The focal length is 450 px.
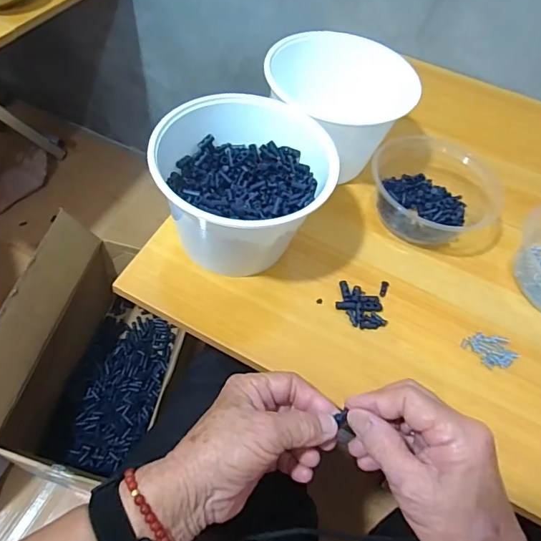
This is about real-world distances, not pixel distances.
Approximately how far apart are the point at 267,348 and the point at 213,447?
0.428 ft

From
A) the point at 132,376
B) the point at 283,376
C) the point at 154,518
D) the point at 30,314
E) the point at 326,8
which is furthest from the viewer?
the point at 132,376

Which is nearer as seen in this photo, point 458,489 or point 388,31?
point 458,489

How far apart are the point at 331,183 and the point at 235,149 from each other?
137mm

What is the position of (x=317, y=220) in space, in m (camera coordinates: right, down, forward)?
(0.051, -0.058, 0.513)

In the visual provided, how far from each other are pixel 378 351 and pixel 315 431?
0.128 metres

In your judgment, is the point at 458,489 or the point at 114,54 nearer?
the point at 458,489

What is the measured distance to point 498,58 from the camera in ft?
2.314

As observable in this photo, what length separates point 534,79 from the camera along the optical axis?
0.706 m

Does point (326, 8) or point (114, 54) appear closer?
point (326, 8)

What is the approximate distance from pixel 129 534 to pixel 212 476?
0.198 ft

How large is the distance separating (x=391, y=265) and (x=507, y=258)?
0.444ft

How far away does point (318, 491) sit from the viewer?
0.586 metres

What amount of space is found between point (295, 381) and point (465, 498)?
0.432 ft

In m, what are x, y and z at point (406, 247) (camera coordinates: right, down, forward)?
(0.148, -0.028, 0.512)

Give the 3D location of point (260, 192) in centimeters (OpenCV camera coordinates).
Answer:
(-1.1, -8.1, 44.9)

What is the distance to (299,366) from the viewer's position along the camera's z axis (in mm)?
418

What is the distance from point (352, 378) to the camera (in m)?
0.417

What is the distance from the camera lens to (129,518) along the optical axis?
0.283 m

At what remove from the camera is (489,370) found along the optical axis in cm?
44.5

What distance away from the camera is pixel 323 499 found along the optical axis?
1.908ft

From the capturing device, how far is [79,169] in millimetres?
1154

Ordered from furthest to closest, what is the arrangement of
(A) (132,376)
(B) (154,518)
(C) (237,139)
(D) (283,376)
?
(A) (132,376), (C) (237,139), (D) (283,376), (B) (154,518)
